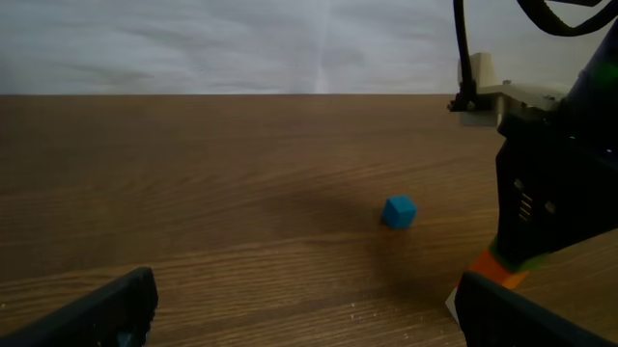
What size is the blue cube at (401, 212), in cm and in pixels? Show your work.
Actual size ≈ 3.8 cm
Opposite edges: (382, 212), (416, 212)
Apparent size = 416 - 382 = 34 px
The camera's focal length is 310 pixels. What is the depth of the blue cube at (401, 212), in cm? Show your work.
Depth = focal length × actual size / apparent size = 310 × 3.8 / 34 = 34.6 cm
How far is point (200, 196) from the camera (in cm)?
37.0
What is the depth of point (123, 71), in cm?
53.7
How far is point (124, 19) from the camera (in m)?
0.493
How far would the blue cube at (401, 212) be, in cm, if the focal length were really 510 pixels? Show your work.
Depth = focal length × actual size / apparent size = 510 × 3.8 / 34 = 57.0 cm
